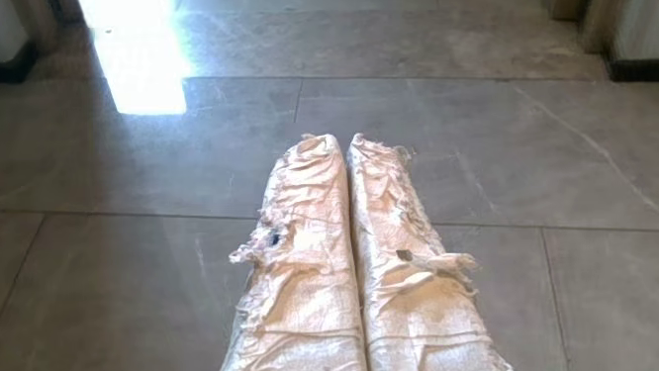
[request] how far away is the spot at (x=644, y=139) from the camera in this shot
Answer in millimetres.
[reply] Depth: 1129 mm.
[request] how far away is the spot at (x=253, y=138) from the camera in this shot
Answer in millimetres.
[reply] Depth: 1168 mm.
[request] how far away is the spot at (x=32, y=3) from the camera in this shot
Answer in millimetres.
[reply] Depth: 1297 mm.
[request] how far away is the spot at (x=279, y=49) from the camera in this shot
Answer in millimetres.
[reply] Depth: 1356 mm.
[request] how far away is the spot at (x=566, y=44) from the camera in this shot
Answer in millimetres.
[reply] Depth: 1329 mm.
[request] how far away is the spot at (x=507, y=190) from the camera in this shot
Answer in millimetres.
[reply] Depth: 1061 mm.
